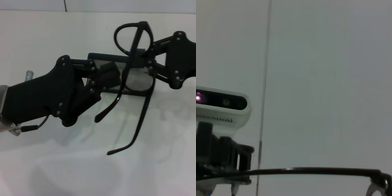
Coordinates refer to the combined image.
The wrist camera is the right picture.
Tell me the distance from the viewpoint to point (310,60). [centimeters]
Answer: 83.5 centimeters
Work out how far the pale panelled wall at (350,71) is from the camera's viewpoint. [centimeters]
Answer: 85.1 centimeters
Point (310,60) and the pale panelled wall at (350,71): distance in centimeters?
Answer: 9.5 centimeters
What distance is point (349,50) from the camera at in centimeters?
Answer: 84.8 centimeters
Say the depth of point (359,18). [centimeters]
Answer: 84.7 centimeters
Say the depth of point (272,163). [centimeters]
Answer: 83.3 centimeters
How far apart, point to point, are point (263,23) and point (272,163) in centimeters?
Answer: 31.9 centimeters
